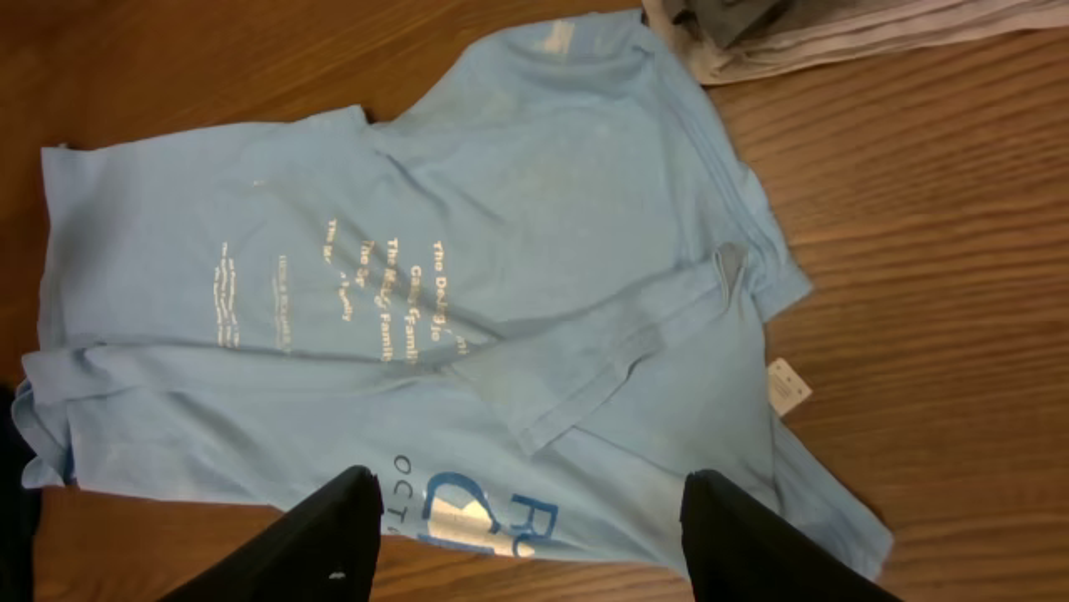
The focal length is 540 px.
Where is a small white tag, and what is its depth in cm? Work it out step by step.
Location: (789, 390)
Edge pixels: (769, 369), (796, 403)
Span in the image = √((796 − 769)² + (403 − 369)²) = 43 px
True span ≈ 2.4 cm
Depth = focal length × true span ÷ span in the image = 540 × 2.4 ÷ 43 = 30.1 cm
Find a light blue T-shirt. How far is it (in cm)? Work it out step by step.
Location: (446, 298)
Edge pixels: (445, 544), (492, 36)
Span in the image = √((492 − 445)² + (544 − 36)²) = 510 px
True span ≈ 35.7 cm
Depth = focal length × true span ÷ span in the image = 540 × 35.7 ÷ 510 = 37.8 cm
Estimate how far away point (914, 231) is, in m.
0.296
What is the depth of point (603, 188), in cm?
35.3
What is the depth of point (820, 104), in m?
0.313
